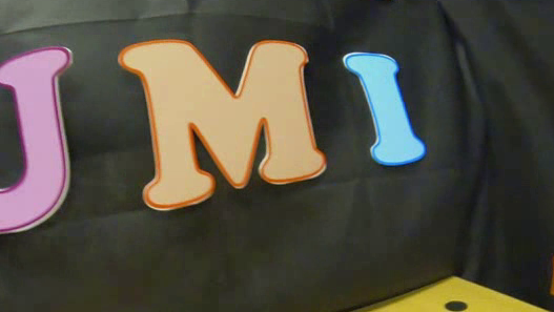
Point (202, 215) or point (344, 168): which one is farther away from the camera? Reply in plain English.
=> Point (344, 168), by depth.
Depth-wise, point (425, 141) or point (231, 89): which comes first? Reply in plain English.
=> It's point (231, 89).
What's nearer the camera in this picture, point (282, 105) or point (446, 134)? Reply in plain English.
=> Point (282, 105).
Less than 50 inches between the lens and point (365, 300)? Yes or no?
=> yes
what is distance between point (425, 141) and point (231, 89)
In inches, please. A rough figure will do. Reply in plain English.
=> ~19 inches
